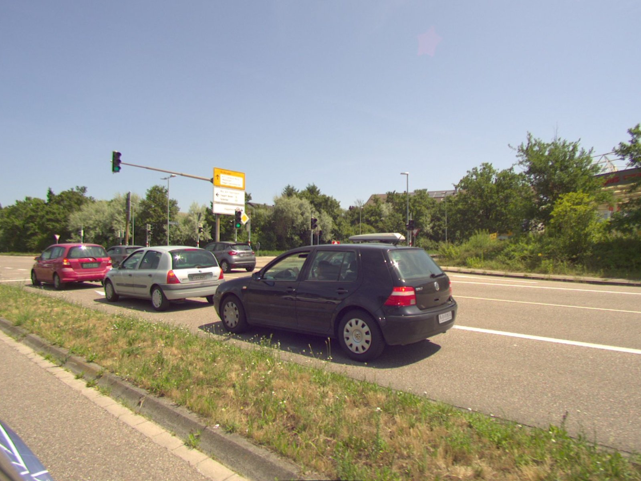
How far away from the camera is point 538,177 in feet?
78.7

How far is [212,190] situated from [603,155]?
87.8 ft

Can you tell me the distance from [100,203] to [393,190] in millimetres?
50585

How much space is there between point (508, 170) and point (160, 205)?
45341mm

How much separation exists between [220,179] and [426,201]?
54.7 meters

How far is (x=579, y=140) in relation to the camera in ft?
77.9

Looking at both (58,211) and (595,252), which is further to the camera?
(58,211)

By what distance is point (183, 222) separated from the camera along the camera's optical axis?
58.7 m

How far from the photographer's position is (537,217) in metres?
25.4

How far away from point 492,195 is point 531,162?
13.5m

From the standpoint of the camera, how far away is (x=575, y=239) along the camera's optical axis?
19.7 metres

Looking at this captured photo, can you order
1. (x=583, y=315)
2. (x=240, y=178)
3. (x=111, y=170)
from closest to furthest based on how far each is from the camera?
(x=583, y=315) < (x=111, y=170) < (x=240, y=178)

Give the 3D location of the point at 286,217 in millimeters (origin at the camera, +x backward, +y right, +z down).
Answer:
(-62384, -5259, -3416)

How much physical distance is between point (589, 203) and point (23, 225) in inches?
3089

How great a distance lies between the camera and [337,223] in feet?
212

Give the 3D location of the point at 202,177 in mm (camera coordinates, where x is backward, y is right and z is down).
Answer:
(-26948, -7968, -4103)

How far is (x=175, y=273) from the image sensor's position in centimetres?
866

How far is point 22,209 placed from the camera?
6724 cm

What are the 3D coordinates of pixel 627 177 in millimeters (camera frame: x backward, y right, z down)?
(-24520, 19009, -3802)

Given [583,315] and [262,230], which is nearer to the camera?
[583,315]

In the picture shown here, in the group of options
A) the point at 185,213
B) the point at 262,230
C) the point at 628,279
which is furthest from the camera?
the point at 262,230

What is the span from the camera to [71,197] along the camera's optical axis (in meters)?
63.7

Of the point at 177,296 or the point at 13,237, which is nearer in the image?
the point at 177,296
